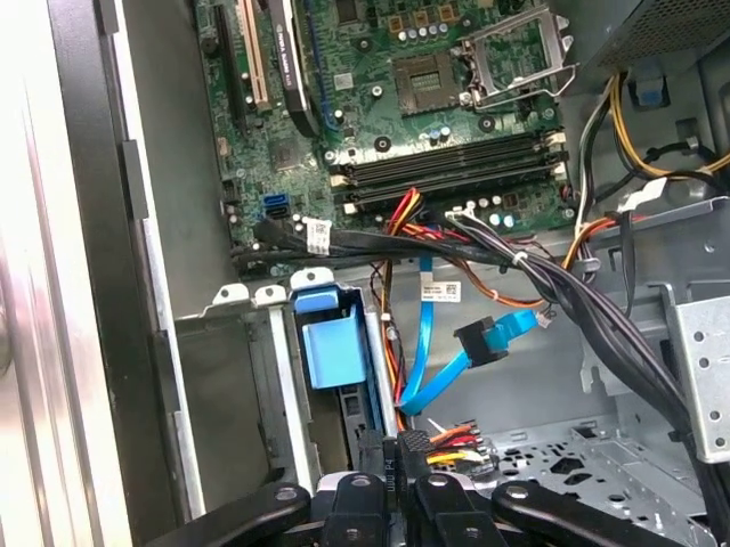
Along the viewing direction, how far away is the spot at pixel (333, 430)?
Around 7.3 inches.
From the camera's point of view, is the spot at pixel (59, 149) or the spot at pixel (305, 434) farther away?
My answer is the spot at pixel (59, 149).
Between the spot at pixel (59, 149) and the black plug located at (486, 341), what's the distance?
They're about 14.2 inches apart.
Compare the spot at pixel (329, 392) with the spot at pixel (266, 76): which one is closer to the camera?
The spot at pixel (329, 392).
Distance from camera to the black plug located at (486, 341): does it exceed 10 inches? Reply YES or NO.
NO.
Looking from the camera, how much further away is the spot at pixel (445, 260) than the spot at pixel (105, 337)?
5.3 inches behind.
